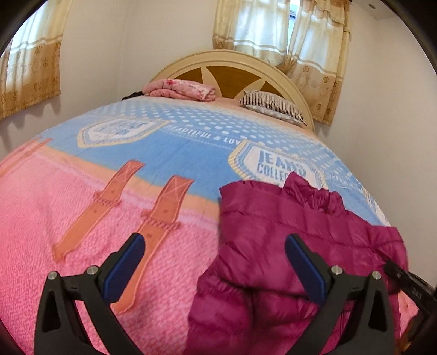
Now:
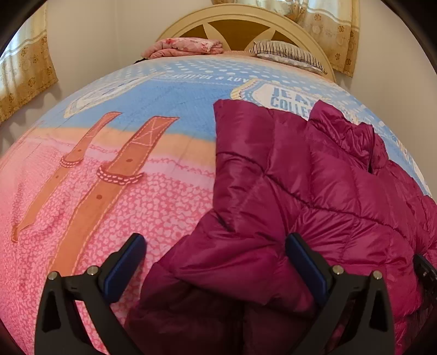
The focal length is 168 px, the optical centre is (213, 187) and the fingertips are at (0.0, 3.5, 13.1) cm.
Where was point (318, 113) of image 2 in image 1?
[290, 182]
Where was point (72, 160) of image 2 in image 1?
[109, 200]
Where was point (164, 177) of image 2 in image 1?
[196, 226]
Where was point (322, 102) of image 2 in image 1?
[294, 173]
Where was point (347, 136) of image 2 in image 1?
[309, 199]
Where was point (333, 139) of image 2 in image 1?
[299, 202]
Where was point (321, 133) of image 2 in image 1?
[291, 198]
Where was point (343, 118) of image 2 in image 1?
[308, 185]
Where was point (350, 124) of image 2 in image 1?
[312, 190]
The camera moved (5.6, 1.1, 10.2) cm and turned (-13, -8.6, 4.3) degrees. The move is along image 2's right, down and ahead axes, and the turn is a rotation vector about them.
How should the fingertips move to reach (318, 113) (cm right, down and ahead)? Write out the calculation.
Match in image 1: (290, 182)
Lens distortion: too large to triangulate
Depth by eye: about 19.9 cm
Right of the camera: about 15.7 cm
Down from the camera: about -11.2 cm
Offset = (right, down, depth) - fingertips = (15.7, -11.2, 19.9) - (0.0, 3.5, 13.1) = (15.7, -14.7, 6.8) cm
Between the fingers? no
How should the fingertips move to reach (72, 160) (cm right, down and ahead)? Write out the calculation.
Match in image 1: (109, 200)
Lens distortion: too large to triangulate
Depth by eye: about 16.8 cm
Right of the camera: about -19.3 cm
Down from the camera: about -3.7 cm
Offset = (right, down, depth) - fingertips = (-19.3, -3.7, 16.8) - (0.0, 3.5, 13.1) = (-19.3, -7.2, 3.7) cm
Between the fingers? no
